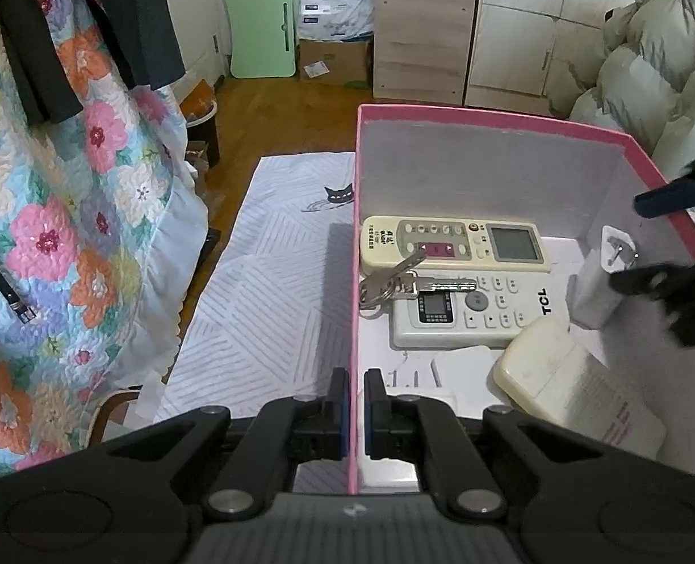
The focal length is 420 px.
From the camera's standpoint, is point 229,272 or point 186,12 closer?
point 229,272

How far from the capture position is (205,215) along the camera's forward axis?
1144mm

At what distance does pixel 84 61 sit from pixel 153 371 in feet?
2.541

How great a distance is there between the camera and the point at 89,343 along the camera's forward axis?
77.9cm

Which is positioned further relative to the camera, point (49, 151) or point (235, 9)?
point (235, 9)

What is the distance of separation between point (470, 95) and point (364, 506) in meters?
2.151

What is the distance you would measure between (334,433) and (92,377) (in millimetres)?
947

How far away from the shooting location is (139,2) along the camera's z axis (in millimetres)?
564

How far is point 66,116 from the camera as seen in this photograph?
63.7 cm

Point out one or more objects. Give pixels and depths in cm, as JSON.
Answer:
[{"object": "pink-rimmed box", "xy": [489, 120], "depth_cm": 25.6}, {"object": "puffy jacket", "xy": [687, 71], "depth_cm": 61.9}, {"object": "cream remote", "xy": [452, 244], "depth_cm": 30.4}, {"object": "white TCL remote", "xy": [483, 312], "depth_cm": 26.6}, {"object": "white patterned bedcover", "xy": [267, 293], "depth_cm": 29.1}, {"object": "wooden cabinet", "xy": [421, 43], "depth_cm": 172.2}]

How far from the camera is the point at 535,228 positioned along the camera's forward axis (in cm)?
31.8

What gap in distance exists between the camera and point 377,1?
1.595m

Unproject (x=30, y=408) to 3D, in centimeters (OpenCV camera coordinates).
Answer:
(-60.7, 24.2, 62.0)

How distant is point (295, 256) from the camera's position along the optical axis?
0.314m

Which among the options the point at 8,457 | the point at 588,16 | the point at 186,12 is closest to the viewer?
the point at 8,457

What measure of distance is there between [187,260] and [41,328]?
50.1 cm

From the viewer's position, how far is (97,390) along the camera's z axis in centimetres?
86.0

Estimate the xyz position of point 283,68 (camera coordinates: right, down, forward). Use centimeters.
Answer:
(-35.8, -118.9, 214.5)
